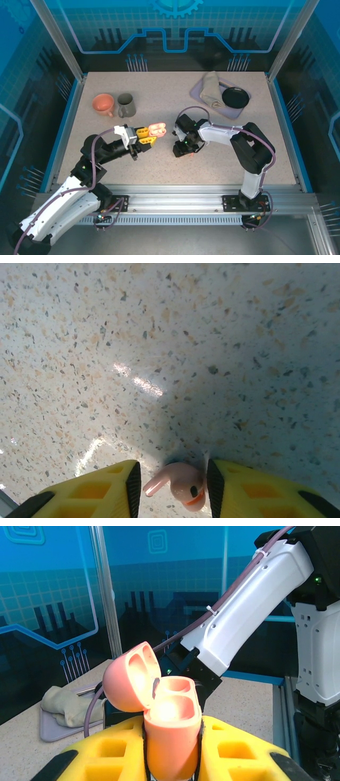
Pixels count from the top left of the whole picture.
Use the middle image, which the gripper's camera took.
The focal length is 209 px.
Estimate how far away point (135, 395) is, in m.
0.096
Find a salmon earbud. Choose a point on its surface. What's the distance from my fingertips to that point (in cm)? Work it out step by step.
Where the fingertips would meet: at (174, 470), depth ≈ 9.3 cm
Salmon earbud: at (183, 488), depth ≈ 8.6 cm
Forward = object depth - fingertip depth = 8.6 - 9.3 = -0.7 cm
Right of the fingertips ≈ 0.4 cm
Down from the fingertips ≈ 0.5 cm
Straight-line distance = sqrt(forward^2 + right^2 + down^2) = sqrt((-0.7)^2 + 0.4^2 + 0.5^2) = 0.9 cm
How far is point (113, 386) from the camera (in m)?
0.099
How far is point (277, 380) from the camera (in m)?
0.072
